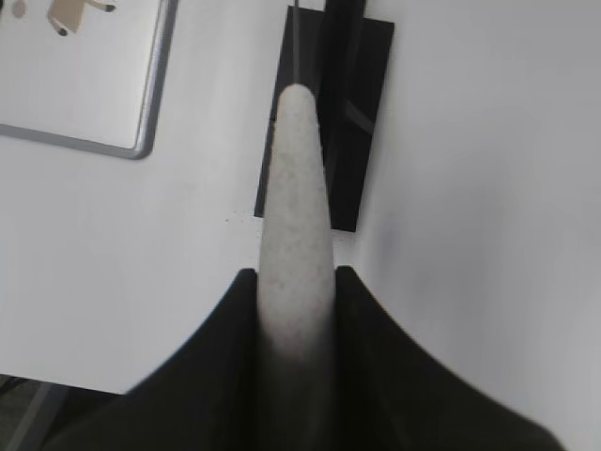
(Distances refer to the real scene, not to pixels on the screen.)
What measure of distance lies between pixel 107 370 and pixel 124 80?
9.02 inches

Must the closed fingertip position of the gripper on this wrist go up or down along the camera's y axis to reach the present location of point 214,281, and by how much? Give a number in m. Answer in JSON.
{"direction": "down", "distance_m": 0.032}

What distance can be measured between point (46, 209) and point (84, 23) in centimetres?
14.4

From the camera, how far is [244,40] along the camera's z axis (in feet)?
1.127

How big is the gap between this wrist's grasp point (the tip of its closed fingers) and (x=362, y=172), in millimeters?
236

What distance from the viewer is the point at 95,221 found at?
0.362 meters

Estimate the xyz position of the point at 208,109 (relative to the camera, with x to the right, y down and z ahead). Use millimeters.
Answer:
(-71, -75, 350)

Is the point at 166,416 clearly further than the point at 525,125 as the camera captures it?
No

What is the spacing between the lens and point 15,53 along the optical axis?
0.345m

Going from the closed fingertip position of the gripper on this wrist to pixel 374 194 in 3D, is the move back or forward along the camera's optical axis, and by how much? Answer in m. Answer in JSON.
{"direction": "forward", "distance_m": 0.231}

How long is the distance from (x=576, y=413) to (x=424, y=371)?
379 mm

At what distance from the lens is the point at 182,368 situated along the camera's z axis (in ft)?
0.246

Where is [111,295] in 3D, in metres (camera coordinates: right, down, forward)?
(-0.152, 0.069, 0.368)

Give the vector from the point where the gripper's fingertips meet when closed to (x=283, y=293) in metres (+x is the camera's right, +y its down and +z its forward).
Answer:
(-0.003, -0.007, -0.024)

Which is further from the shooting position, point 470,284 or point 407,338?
point 470,284

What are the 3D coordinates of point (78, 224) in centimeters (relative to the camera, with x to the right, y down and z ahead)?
(-17.5, 1.2, 36.2)

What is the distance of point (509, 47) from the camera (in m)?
0.336

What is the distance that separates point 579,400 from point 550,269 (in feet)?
0.361

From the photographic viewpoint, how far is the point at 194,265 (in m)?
0.364

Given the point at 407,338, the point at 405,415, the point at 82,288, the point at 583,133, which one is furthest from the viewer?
the point at 82,288

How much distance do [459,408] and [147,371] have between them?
14.13 inches

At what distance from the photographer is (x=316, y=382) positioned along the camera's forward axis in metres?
0.092

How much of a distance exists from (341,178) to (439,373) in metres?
0.277

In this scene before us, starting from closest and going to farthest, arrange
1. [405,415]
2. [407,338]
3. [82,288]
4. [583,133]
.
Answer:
1. [405,415]
2. [407,338]
3. [583,133]
4. [82,288]

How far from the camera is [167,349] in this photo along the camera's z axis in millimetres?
371

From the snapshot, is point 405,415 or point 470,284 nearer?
point 405,415

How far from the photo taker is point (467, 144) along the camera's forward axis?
345 mm
